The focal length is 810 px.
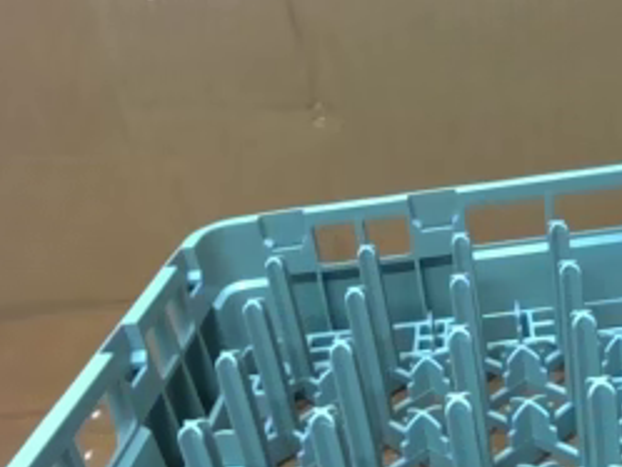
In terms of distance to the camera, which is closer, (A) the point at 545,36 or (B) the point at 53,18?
(A) the point at 545,36

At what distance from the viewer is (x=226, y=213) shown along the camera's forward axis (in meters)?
0.66

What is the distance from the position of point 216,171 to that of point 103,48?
11.9 centimetres

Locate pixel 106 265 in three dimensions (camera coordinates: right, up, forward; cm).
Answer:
(-16.6, -2.8, 69.9)

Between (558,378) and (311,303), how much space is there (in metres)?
0.16

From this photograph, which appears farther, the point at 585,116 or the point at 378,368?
the point at 585,116

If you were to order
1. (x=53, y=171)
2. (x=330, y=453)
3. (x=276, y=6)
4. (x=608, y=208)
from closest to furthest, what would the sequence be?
(x=330, y=453), (x=608, y=208), (x=276, y=6), (x=53, y=171)

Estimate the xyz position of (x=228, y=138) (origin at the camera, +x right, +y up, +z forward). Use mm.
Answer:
(-59, 71, 631)

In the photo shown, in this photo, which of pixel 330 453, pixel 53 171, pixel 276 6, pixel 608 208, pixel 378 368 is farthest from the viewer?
pixel 53 171

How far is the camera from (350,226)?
0.53 metres

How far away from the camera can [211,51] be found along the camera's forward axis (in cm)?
60.9

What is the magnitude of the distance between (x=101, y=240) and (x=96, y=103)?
0.11 metres

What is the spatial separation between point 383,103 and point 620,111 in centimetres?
17.0

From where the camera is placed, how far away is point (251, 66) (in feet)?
1.99

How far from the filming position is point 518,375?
0.44 meters

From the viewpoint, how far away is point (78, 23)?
24.59 inches

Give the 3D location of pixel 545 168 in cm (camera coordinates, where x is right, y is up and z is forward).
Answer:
(17.4, 4.8, 58.4)

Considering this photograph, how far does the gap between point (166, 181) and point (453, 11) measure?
0.26 m

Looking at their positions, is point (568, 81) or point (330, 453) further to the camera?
point (568, 81)

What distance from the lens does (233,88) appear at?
61.6 cm

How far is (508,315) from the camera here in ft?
1.62

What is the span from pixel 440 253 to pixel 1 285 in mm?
420

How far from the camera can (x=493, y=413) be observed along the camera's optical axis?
0.42 meters
